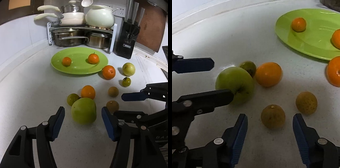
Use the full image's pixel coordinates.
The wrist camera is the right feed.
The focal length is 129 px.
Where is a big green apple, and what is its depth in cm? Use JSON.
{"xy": [235, 84], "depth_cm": 14.6}
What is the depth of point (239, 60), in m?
0.232
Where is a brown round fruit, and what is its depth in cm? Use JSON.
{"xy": [273, 116], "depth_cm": 13.5}
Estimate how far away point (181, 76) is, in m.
0.226
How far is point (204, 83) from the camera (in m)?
0.206
